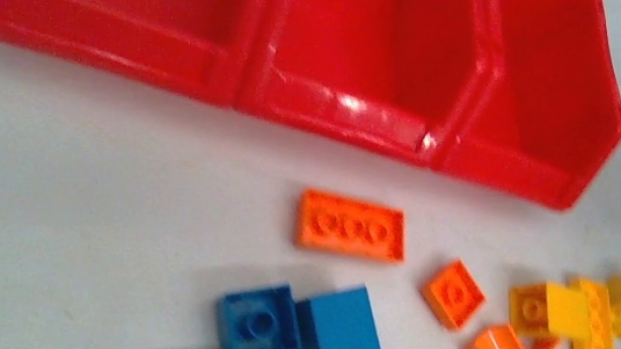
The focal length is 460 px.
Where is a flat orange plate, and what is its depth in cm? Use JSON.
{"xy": [349, 226], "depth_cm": 25.8}
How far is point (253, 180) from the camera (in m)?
0.248
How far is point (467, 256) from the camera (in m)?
0.303
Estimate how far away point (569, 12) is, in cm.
34.8
